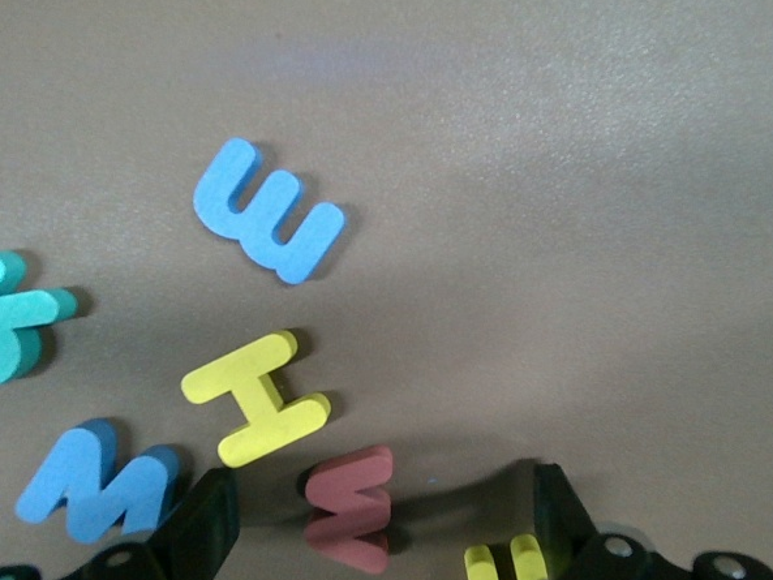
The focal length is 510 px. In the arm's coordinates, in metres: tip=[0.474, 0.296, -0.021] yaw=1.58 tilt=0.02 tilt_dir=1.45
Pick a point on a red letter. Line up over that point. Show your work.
Red letter: pixel (350, 507)
Going straight down, the gripper lands at: (386, 472)
Gap right in the picture ≈ -0.009 m
Gap up in the picture ≈ 0.001 m
Picture right, in the arm's axes = (cos(yaw), sin(yaw)) = (cos(1.58), sin(1.58)) = (-0.009, 1.000)
Picture up, in the arm's axes = (-sin(yaw), cos(yaw)) = (-1.000, -0.009)
Move = gap right × picture right + gap up × picture up = -0.009 × (-0.009, 1.000) + 0.001 × (-1.000, -0.009) = (-0.001, -0.009) m
Goal = tip + move = (0.474, 0.296) + (-0.001, -0.009) = (0.473, 0.287) m
Length of the move = √((-0.001)² + (-0.009)²) = 0.009 m
Lined up before moving (within 0.02 m)? 0.009 < 0.02, so yes
